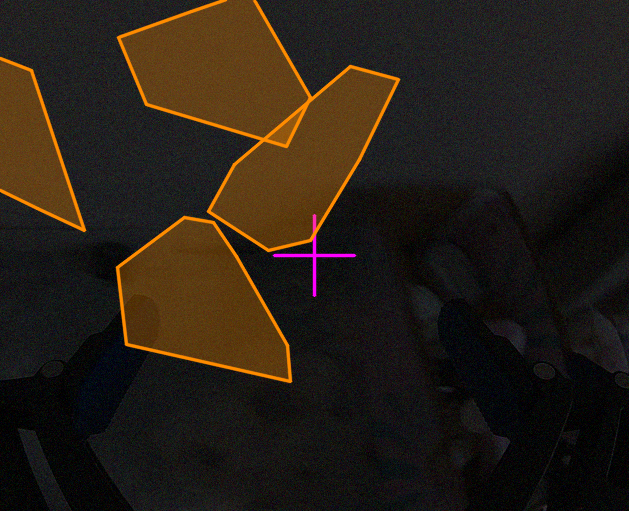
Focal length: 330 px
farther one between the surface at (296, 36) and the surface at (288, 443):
surface at (288, 443)
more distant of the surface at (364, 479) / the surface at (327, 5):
surface at (364, 479)
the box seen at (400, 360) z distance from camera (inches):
8.8
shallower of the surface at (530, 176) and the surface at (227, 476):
surface at (227, 476)
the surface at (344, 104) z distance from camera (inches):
8.2
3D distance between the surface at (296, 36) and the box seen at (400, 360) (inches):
8.6
